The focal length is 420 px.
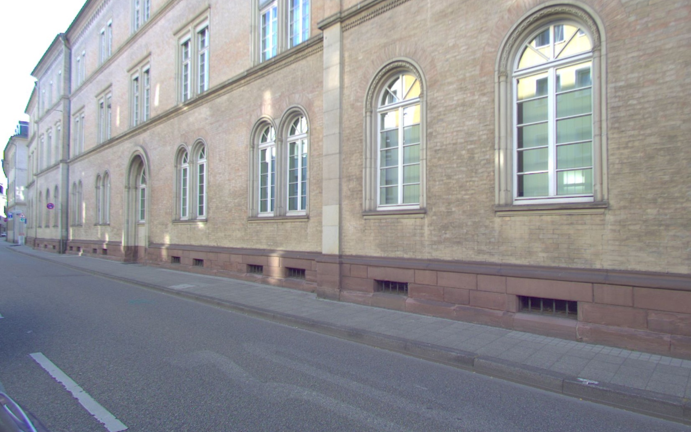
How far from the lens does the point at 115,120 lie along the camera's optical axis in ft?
70.3

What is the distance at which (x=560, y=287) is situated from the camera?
18.4 ft

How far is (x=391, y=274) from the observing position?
7.76 metres

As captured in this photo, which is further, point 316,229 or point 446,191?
point 316,229

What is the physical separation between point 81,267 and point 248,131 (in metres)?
11.5

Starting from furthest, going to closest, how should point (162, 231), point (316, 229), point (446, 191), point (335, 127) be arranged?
1. point (162, 231)
2. point (316, 229)
3. point (335, 127)
4. point (446, 191)

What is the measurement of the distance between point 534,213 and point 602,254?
1.03 metres

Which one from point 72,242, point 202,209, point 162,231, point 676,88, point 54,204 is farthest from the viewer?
point 54,204

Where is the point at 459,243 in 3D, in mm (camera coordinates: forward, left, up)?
(6851, -1890, -440)

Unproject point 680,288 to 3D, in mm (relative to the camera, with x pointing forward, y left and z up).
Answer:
(4667, -3872, -806)

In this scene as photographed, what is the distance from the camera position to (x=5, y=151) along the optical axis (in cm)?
6127

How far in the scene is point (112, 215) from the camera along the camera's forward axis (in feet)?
70.3

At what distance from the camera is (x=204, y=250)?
548 inches

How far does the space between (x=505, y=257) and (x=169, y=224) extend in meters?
13.5

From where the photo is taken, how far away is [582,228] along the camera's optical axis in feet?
18.1

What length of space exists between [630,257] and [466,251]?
230cm

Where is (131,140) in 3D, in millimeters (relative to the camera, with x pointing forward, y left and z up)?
(19686, 9834, 3387)

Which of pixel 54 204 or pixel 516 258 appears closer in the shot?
pixel 516 258

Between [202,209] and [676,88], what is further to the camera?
[202,209]

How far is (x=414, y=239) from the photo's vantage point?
751 centimetres

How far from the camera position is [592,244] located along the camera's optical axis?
17.7 feet

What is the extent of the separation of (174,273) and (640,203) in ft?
46.2

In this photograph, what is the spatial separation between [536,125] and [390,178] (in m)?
3.14
